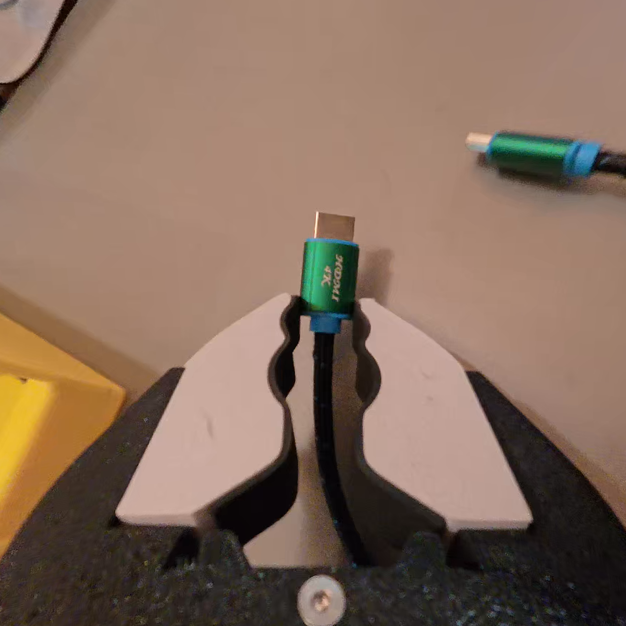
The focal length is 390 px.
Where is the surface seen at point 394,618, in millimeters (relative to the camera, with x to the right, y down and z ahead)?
(10, 37, 45)

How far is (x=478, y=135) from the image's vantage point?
5.84 inches

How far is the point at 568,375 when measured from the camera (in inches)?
4.87

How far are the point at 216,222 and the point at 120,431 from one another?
14.2 centimetres

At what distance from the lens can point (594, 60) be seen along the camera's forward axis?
148mm

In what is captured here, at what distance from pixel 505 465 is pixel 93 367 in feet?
0.663

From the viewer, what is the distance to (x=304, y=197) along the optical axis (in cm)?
18.4

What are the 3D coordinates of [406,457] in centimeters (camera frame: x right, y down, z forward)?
(1.7, 2.7, 7.0)

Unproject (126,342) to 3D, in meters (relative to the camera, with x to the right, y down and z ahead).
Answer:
(-0.095, 0.016, 0.201)

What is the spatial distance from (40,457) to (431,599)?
151 millimetres

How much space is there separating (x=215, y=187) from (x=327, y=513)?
0.536ft

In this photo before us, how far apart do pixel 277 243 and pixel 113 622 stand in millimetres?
153

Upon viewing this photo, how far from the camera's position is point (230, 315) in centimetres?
18.2

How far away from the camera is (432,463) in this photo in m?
0.069

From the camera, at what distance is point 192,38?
24.7cm

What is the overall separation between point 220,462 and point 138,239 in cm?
18.1

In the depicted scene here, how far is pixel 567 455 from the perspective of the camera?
118 mm

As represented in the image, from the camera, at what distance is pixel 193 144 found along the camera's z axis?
0.730 ft
